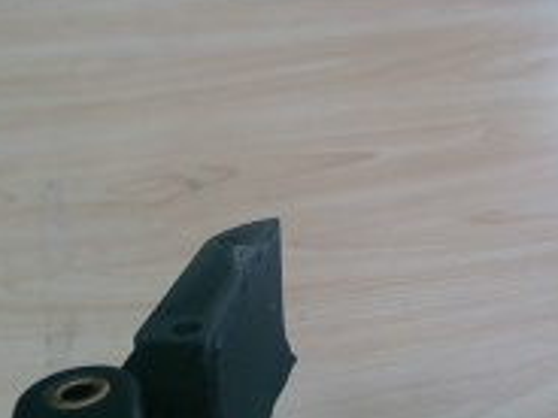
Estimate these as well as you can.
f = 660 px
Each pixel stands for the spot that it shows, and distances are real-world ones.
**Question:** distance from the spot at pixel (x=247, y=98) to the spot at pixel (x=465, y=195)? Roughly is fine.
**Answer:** Roughly 13 cm in a straight line.

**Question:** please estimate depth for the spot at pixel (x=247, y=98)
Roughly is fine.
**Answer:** It's 37 cm away.

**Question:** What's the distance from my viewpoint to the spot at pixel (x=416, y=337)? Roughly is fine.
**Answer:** About 27 cm from the camera.

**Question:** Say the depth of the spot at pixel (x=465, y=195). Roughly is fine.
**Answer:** The camera is 33 cm from the spot at pixel (x=465, y=195).

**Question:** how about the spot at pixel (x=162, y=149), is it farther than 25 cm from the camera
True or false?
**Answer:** true

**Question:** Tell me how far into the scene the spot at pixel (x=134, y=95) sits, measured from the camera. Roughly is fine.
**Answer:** 37 cm, roughly.

